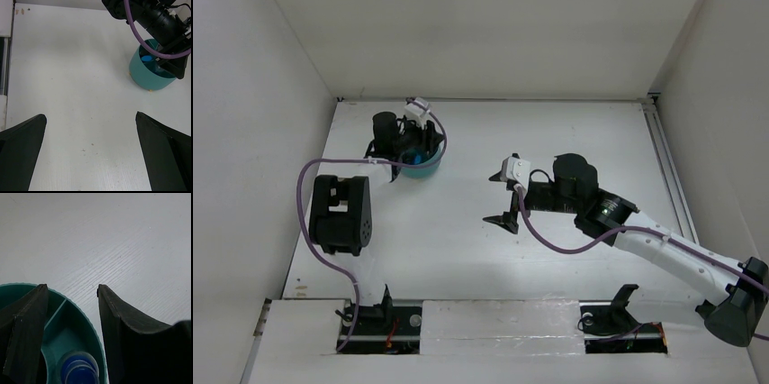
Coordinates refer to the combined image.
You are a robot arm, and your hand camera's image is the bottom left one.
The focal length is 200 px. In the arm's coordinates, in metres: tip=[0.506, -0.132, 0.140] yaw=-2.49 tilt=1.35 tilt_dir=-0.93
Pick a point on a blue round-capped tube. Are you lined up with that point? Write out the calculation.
Blue round-capped tube: pixel (78, 369)
Where the gripper would land if it went straight down: (72, 298)
Offset right in the image ≈ 0.004 m
Offset up in the image ≈ -0.056 m
Image right, in the arm's axes = (cos(yaw), sin(yaw)) = (cos(-2.49), sin(-2.49)) = (-0.795, -0.606)
Image up, in the arm's axes = (-sin(yaw), cos(yaw)) = (0.606, -0.795)
Move = offset right × image right + offset up × image up = 0.004 × (-0.795, -0.606) + (-0.056) × (0.606, -0.795) = (-0.037, 0.042) m
New position = tip + move = (0.506, -0.132) + (-0.037, 0.042) = (0.469, -0.090) m
Distance to move = √((-0.037)² + 0.042²) = 0.056 m
Lined up (within 0.02 m)? 0.056 ≥ 0.02, so no
